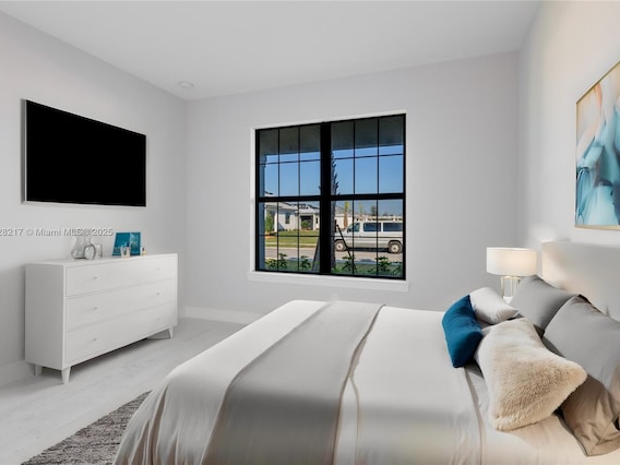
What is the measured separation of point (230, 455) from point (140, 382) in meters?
1.83

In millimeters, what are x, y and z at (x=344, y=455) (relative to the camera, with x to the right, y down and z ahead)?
(105, 675, 1054)

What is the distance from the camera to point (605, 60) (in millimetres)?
1517

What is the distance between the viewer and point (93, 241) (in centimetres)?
332

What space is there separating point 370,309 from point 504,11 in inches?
94.5

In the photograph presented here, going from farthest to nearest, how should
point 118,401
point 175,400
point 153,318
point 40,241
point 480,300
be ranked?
1. point 153,318
2. point 40,241
3. point 118,401
4. point 480,300
5. point 175,400

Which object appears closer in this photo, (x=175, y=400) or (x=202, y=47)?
(x=175, y=400)

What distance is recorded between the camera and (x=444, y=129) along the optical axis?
10.9 ft

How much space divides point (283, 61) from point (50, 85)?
78.0 inches

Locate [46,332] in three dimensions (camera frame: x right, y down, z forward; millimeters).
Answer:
(-1988, 754, 2712)

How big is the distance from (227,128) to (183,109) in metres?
0.66

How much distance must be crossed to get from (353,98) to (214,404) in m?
3.26

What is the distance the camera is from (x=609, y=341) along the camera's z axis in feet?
3.43

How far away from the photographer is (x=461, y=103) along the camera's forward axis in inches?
129

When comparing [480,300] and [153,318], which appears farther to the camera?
[153,318]

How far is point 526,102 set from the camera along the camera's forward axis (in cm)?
281

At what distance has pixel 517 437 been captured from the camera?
38.8 inches

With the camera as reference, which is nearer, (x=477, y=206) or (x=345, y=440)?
(x=345, y=440)

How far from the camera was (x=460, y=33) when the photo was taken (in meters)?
2.84

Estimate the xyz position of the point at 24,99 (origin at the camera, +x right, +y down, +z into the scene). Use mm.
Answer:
(-2210, -1029, 2790)

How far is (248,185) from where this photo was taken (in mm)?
4141

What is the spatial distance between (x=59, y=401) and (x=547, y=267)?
3300 millimetres

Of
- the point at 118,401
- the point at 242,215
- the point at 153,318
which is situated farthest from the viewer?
the point at 242,215
